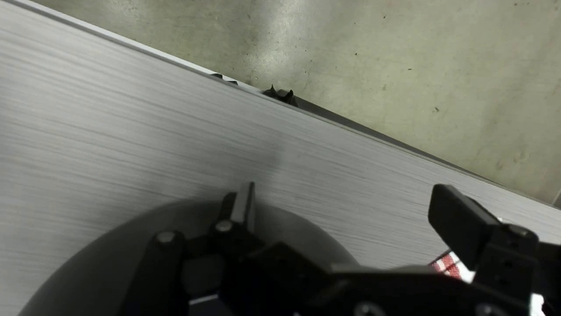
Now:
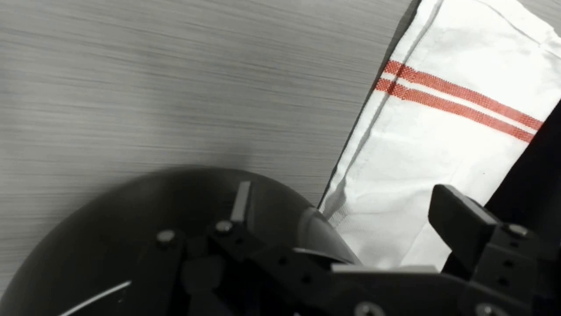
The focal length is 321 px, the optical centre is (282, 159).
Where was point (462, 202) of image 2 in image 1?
on the gripper
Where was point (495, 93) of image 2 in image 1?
out of view
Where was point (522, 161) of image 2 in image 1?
out of view
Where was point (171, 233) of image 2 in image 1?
on the gripper
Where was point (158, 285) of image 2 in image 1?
on the gripper
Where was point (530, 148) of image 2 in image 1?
out of view
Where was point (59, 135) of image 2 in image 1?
out of view
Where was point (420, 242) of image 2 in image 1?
out of view
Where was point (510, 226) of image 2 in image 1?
on the gripper
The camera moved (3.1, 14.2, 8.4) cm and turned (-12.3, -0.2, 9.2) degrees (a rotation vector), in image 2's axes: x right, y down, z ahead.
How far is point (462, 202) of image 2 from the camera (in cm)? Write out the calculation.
Match in image 1: it moves with the camera, so can't triangulate
Depth ≈ 13.8 cm
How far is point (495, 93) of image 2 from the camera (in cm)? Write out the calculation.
Match in image 1: out of view, so can't triangulate
Depth ≈ 30.4 cm
